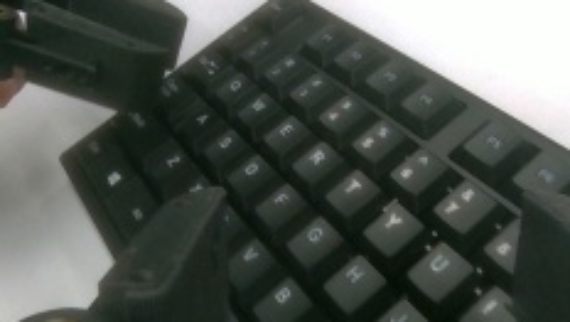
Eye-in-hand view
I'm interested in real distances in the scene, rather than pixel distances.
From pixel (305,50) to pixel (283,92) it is 23 millimetres.
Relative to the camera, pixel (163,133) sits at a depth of 214 millimetres.
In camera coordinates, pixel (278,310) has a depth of 148 millimetres.
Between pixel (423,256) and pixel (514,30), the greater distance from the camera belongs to pixel (514,30).
